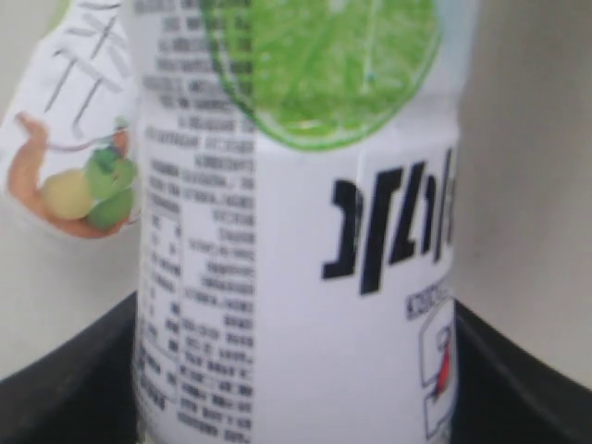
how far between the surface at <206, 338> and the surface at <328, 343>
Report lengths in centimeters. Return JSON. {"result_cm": 1.8}
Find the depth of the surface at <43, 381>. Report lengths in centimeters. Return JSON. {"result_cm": 7.3}
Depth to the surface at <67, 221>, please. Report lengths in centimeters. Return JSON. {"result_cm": 18.0}
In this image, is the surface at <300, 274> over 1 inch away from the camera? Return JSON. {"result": true}
